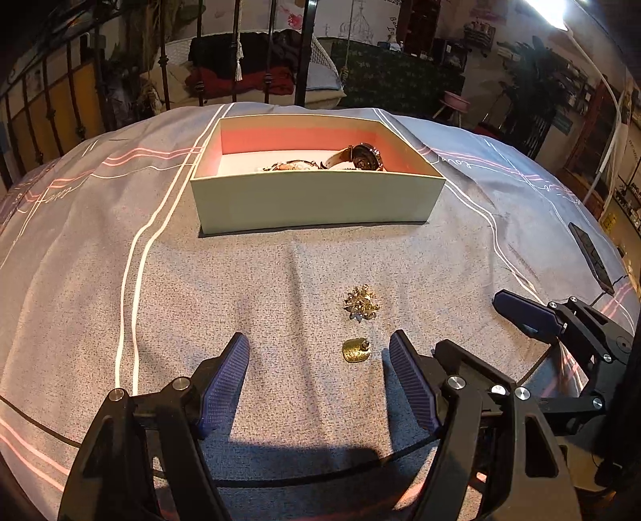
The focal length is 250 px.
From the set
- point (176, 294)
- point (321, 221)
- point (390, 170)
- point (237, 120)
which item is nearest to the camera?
point (176, 294)

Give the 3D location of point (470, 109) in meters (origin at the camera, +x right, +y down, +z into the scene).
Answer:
(1.860, -1.986, 2.137)

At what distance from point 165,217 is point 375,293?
0.176 meters

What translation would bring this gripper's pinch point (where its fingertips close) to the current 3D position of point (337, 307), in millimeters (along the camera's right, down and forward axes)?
(10, -14, 10)

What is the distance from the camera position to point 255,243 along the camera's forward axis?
0.167m

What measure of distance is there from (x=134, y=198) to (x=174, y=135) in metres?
0.155

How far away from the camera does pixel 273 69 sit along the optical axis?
1022 mm

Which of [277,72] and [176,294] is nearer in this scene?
[176,294]

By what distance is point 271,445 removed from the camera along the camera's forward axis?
0.087 metres

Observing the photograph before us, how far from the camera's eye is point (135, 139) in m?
0.267

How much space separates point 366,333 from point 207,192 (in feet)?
0.436

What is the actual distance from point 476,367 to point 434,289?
0.233 feet

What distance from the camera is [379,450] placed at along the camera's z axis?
88 millimetres

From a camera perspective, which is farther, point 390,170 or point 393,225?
point 390,170

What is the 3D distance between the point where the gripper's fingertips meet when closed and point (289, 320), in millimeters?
18

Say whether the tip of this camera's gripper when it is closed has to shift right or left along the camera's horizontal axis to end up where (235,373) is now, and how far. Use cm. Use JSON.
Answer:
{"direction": "left", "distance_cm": 3.6}

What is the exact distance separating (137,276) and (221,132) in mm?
195

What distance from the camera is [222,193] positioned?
148 millimetres

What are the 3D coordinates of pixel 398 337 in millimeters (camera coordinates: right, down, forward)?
(36, 31, 107)

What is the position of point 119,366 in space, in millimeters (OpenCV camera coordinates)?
(-109, 52, 93)

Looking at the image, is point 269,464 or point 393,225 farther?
point 393,225

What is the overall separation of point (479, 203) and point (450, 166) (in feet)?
0.285

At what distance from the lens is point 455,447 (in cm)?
4.3

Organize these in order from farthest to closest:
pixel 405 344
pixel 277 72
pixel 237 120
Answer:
pixel 277 72
pixel 237 120
pixel 405 344

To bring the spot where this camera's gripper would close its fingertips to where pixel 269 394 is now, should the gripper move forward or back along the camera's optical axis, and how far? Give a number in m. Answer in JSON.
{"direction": "back", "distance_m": 0.027}

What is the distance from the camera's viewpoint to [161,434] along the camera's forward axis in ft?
0.149

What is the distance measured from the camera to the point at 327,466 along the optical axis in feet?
0.268
